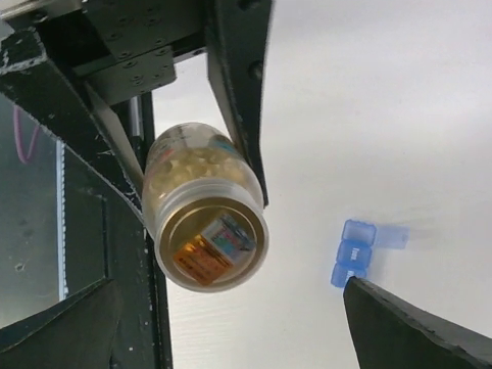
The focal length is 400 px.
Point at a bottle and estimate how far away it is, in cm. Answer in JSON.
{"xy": [202, 192], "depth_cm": 13.8}
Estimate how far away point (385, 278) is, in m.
0.50
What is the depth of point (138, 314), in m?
0.53
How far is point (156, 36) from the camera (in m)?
0.16
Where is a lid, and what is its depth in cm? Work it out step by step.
Location: (211, 235)
Endpoints: (211, 179), (211, 291)
Size in the image = 291 − 179 = 112 px
Real size ≈ 4.2 cm
Distance = focal length × real size ÷ size in the image = 400 × 4.2 ÷ 112 = 15.0 cm
